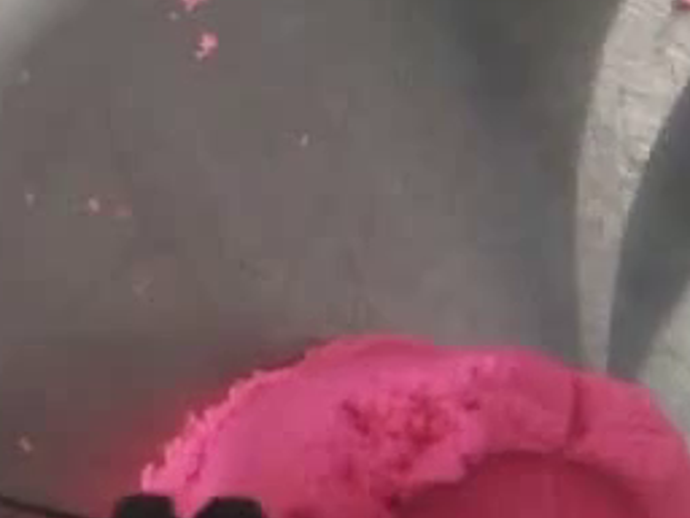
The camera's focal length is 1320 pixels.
Of pixel (437, 157) and pixel (227, 433), which one is farther from the camera?
Pixel (437, 157)
Say the depth of pixel (529, 287). In cm, please.
Approximately 21.0 cm
From where this photo was taken, how far away is pixel (675, 492), in cm?
Approximately 16.4 cm
Give me the range from the camera to pixel (55, 368). In cm, please.
Approximately 16.8 cm
